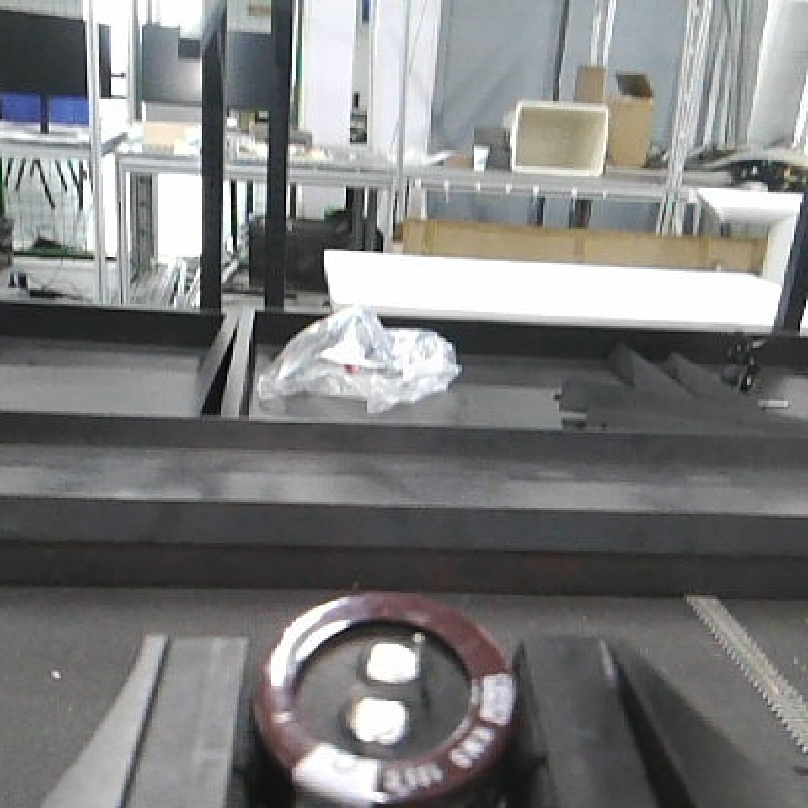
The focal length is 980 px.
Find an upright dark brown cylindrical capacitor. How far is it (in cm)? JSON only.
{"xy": [384, 722], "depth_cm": 10.0}
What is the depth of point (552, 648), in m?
0.11
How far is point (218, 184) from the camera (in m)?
1.61
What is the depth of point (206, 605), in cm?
74.9
